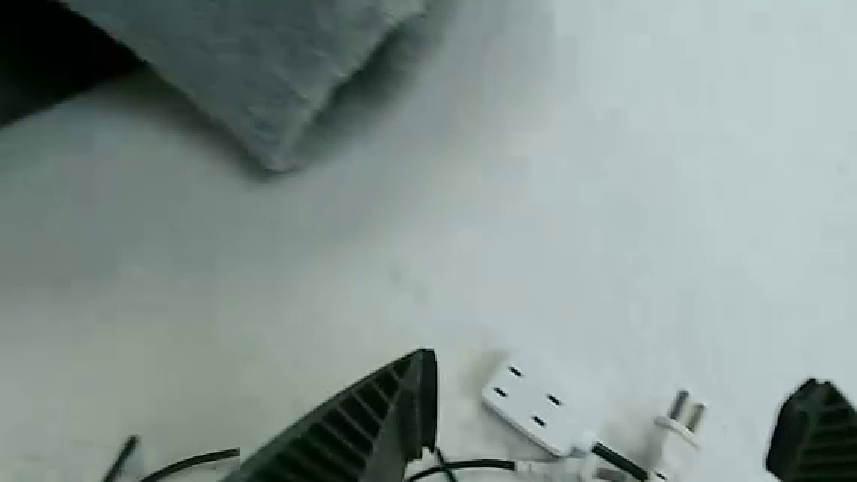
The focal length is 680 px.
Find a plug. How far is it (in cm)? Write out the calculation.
Location: (674, 446)
Endpoints: (653, 447), (695, 454)
Span in pixels = √((695 - 653)² + (454 - 447)²) = 43 px
Physical span ≈ 2.0 cm
Depth = focal length × physical span / span in pixels = 680 × 2.0 / 43 = 31.6 cm
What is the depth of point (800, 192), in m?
0.33
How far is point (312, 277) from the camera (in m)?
0.37
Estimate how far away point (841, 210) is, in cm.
32.4
